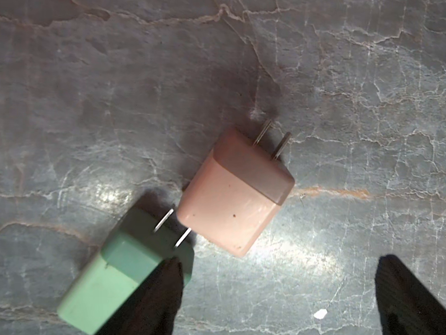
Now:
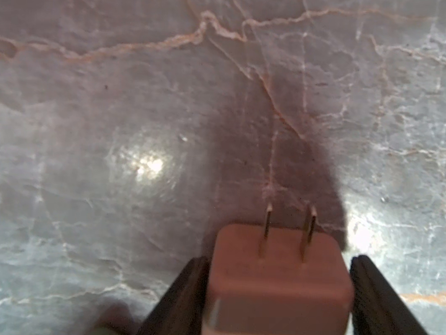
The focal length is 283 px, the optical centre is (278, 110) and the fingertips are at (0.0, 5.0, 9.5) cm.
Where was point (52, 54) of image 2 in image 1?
[130, 20]
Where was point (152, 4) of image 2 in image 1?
out of view
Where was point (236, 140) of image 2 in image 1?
[236, 80]
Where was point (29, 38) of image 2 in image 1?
[118, 10]
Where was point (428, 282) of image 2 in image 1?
[352, 181]
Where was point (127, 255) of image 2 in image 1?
[160, 155]
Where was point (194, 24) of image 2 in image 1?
[215, 10]
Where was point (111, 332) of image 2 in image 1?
[142, 212]
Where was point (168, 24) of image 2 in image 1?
[201, 9]
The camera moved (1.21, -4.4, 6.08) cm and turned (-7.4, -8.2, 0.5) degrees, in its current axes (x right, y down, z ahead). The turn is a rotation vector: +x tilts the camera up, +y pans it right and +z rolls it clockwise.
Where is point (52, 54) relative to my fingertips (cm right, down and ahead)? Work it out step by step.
Same point in image 1: (130, 20)
Lens distortion: small
With the camera's turn undone = (130, 20) rotated by (7.4, 8.2, -0.5) degrees = (172, -14)
Disparity in x = 172 - 52 = 120 px
Pixels from centre = 172 - 278 = -106 px
Depth = (focal length * move right - pixels from centre * move ahead) / disparity = (283 * 1.21 - (-106) * 6.08) / 120 = (342.43 - (-644.48)) / 120 = 986.91 / 120 = 8.2 cm
Right of the camera = (x - centre x) * depth / focal length = (52 - 278) * 8.2 / 283 = -6.5 cm
Down from the camera = (y - centre y) * depth / focal length = (54 - 110) * 8.2 / 283 = -1.6 cm
Offset = (right, down, depth) - fingertips = (-6.5, -1.6, 8.2) - (0.0, 5.0, 9.5) = (-6.5, -6.6, -1.3) cm
Would closing now pinch that exact spot? no
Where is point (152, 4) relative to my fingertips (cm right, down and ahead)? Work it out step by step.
Same point in image 1: out of view, so can't triangulate
Depth ~ 8.1 cm
Right of the camera ~ -3.6 cm
Down from the camera ~ -2.8 cm
Offset = (right, down, depth) - fingertips = (-3.6, -2.8, 8.1) - (0.0, 5.0, 9.5) = (-3.6, -7.8, -1.4) cm
Would closing now pinch that exact spot? no
